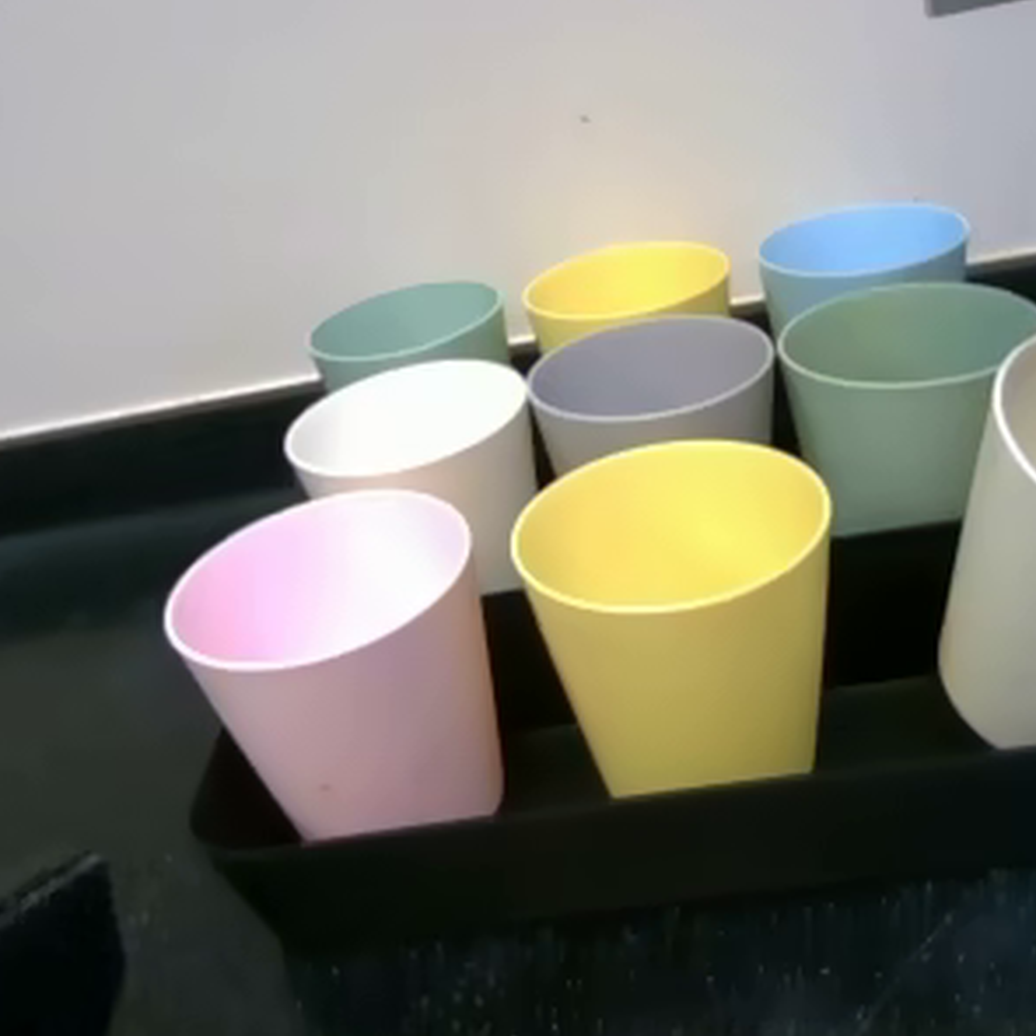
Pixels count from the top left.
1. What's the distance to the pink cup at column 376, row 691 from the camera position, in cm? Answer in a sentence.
The pink cup at column 376, row 691 has a depth from the camera of 25.6 cm.
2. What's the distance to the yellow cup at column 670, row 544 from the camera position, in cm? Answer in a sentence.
The yellow cup at column 670, row 544 has a depth from the camera of 29.9 cm.
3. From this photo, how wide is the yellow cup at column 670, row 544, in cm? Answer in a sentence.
The yellow cup at column 670, row 544 is approximately 6.3 cm in width.
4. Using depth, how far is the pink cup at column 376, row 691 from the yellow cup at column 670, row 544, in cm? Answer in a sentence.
The yellow cup at column 670, row 544 lies at a distance from the pink cup at column 376, row 691 of about 8.9 cm.
